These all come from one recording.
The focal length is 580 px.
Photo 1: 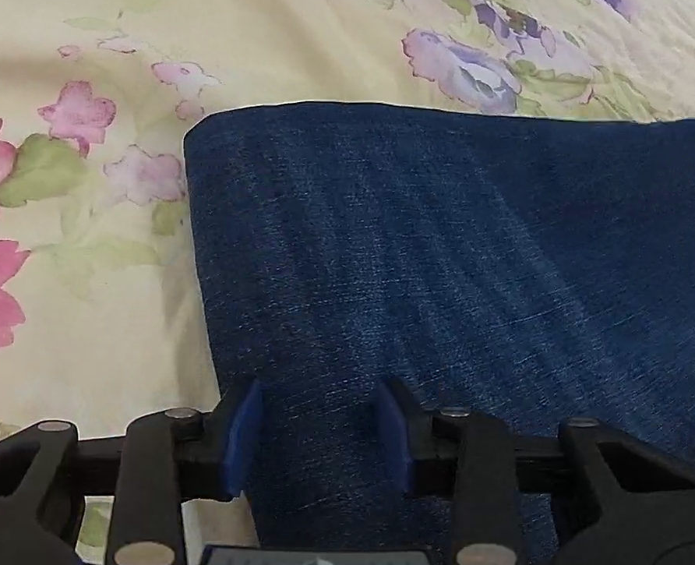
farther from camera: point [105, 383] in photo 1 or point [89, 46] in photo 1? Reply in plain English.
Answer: When point [105, 383] in photo 1 and point [89, 46] in photo 1 are compared by camera distance, the farther is point [89, 46] in photo 1.
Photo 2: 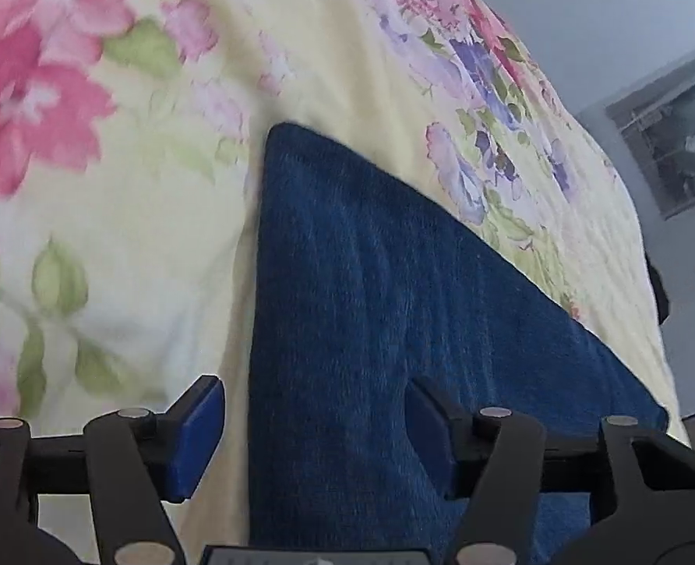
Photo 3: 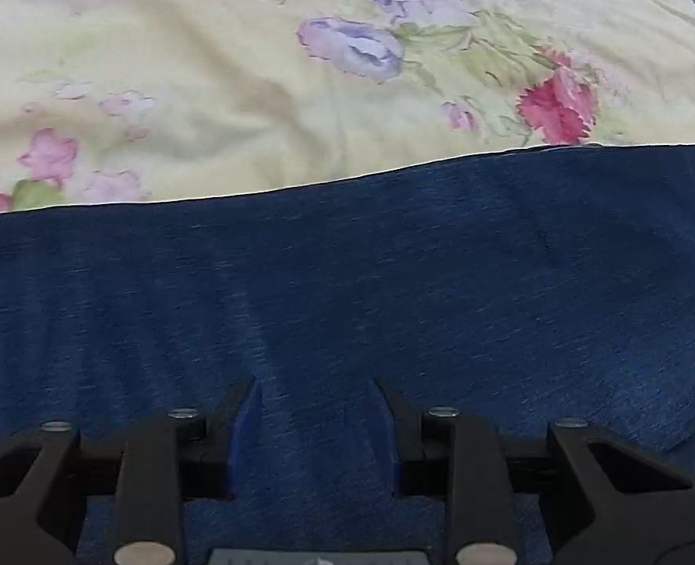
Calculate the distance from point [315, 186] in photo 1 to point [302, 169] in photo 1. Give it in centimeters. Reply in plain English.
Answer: Between point [315, 186] in photo 1 and point [302, 169] in photo 1, the distance is 0.9 centimeters.
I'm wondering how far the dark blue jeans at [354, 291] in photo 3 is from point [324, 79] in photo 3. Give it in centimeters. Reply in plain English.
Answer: A straight line from point [324, 79] in photo 3 to the dark blue jeans at [354, 291] in photo 3 would be 14.6 centimeters long.
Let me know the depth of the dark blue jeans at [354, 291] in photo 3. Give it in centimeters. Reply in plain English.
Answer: The scene depth at the dark blue jeans at [354, 291] in photo 3 is 25.2 centimeters.
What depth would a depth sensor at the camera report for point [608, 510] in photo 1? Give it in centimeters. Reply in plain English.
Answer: In camera coordinates, point [608, 510] in photo 1 has a depth of 6.8 centimeters.
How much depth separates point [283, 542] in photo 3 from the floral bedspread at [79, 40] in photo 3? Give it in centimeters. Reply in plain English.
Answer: Relative to point [283, 542] in photo 3, the floral bedspread at [79, 40] in photo 3 is further back by 10.6 centimeters.
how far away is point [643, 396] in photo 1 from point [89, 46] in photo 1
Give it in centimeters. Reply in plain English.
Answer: Measured point to point, point [89, 46] in photo 1 and point [643, 396] in photo 1 are 25.9 centimeters apart.
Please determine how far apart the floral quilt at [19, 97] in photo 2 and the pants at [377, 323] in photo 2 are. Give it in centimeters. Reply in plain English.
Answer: The 3D distance between the floral quilt at [19, 97] in photo 2 and the pants at [377, 323] in photo 2 comes to 15.7 centimeters.
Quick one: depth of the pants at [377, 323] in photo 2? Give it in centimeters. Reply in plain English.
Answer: The camera's distance to the pants at [377, 323] in photo 2 comes out to 23.3 centimeters.
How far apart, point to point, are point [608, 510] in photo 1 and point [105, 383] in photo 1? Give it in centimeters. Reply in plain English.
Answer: The distance from point [608, 510] in photo 1 to point [105, 383] in photo 1 is 14.1 centimeters.
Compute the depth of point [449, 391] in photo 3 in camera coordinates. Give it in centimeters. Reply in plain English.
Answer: The camera sees point [449, 391] in photo 3 at a depth of 23.6 centimeters.
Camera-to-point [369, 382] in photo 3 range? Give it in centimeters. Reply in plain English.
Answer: In camera coordinates, point [369, 382] in photo 3 has a depth of 23.2 centimeters.
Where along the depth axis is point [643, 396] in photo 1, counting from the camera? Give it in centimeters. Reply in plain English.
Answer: Looking through the camera, point [643, 396] in photo 1 is about 17.1 centimeters away.
